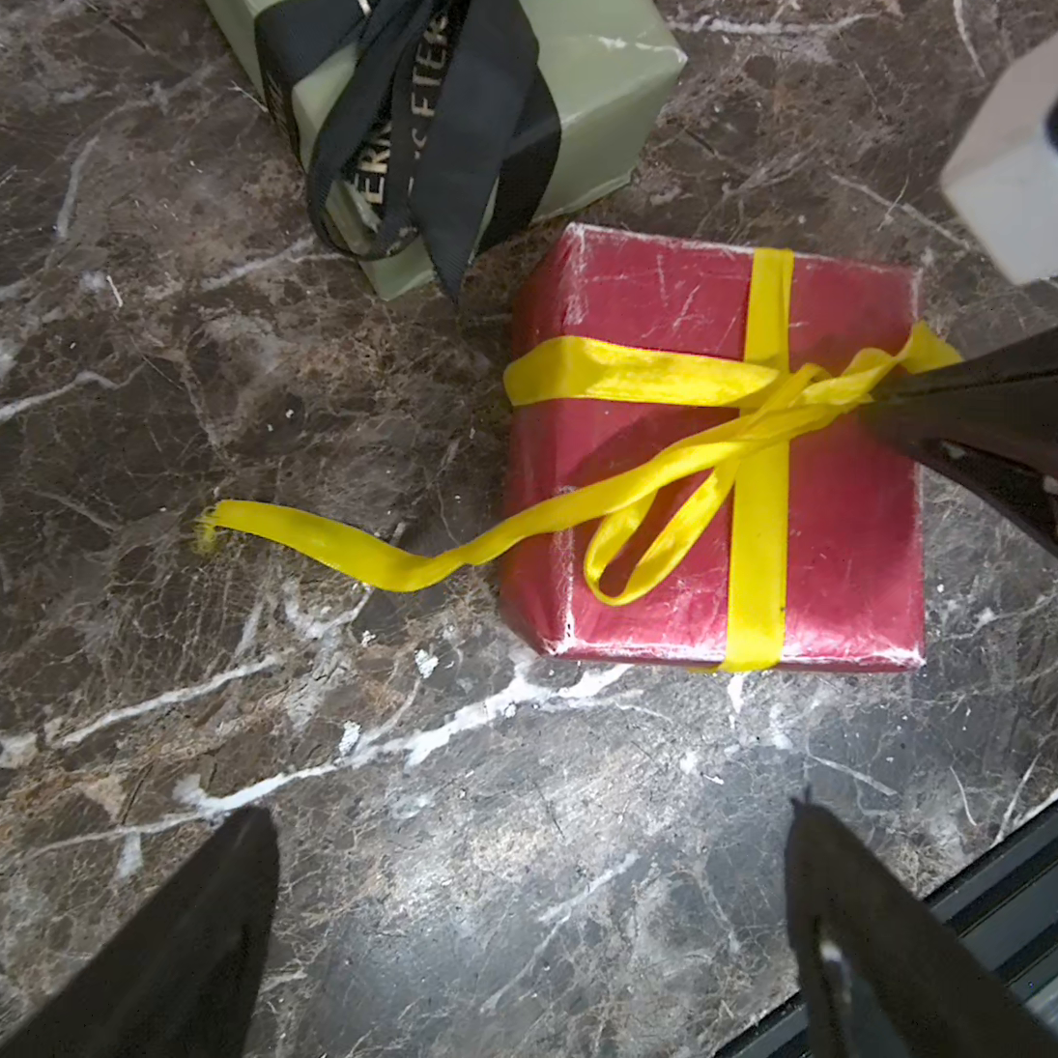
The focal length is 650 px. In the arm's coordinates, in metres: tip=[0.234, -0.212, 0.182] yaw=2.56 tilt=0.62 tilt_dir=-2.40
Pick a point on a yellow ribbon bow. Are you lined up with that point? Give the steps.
Yellow ribbon bow: pixel (764, 407)
Where the gripper would land if lowered straight down: (457, 667)
Error right in the picture ≈ 0.092 m
Error up in the picture ≈ 0.084 m
Picture right, in the arm's axes = (cos(yaw), sin(yaw)) = (cos(2.56), sin(2.56)) = (-0.836, 0.549)
Picture up, in the arm's axes = (-sin(yaw), cos(yaw)) = (-0.549, -0.836)
Move = error right × picture right + error up × picture up = 0.092 × (-0.836, 0.549) + 0.084 × (-0.549, -0.836) = (-0.123, -0.020) m
Goal = tip + move = (0.234, -0.212) + (-0.123, -0.020) = (0.111, -0.232) m
Length of the move = √((-0.123)² + (-0.020)²) = 0.125 m
Lined up (within 0.02 m)? 0.125 ≥ 0.02, so no
